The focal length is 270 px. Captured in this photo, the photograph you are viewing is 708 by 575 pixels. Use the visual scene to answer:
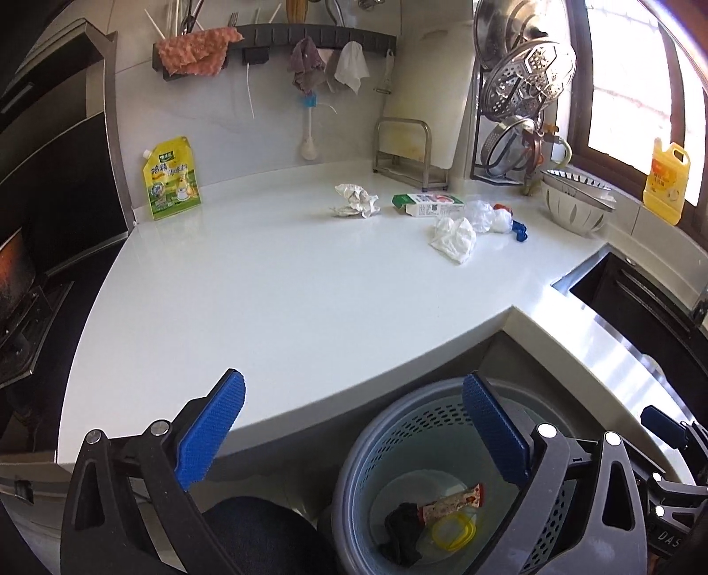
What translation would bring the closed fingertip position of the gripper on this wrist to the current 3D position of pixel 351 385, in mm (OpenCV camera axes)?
(-2, 30, 58)

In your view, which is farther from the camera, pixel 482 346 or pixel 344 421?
pixel 482 346

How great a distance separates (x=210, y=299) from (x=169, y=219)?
1.221ft

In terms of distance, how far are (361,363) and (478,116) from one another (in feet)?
1.983

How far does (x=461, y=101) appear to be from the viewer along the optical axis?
16.67 inches

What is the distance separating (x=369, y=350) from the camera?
21.5cm

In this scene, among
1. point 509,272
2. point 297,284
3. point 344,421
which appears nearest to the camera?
point 344,421

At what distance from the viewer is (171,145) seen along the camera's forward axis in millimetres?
443

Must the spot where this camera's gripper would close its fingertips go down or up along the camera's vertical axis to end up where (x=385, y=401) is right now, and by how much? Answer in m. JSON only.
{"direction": "down", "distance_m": 0.070}

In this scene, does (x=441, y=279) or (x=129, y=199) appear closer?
(x=441, y=279)

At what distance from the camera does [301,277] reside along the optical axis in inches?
11.65

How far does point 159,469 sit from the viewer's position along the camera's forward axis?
4.6 cm

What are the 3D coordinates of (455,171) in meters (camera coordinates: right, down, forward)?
(0.244, -0.301, 0.577)

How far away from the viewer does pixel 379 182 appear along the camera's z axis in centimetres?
64.0

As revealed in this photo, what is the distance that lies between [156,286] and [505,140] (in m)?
0.683

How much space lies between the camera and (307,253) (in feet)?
1.111

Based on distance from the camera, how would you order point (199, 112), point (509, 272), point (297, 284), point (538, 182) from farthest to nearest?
point (538, 182), point (199, 112), point (509, 272), point (297, 284)

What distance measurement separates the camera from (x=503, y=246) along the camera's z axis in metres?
0.374

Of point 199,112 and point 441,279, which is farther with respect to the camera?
point 199,112

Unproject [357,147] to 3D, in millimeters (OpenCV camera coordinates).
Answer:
(9, -411, 671)

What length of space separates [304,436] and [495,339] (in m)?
0.262

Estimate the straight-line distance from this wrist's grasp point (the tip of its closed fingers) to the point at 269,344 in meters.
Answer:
0.112

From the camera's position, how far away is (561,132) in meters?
0.531

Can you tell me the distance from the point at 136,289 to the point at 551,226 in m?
0.778

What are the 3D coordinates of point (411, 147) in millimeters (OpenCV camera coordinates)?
(135, -355, 567)

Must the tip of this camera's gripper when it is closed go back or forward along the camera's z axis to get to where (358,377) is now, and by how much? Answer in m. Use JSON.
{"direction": "forward", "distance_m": 0.063}

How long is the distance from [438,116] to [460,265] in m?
0.384
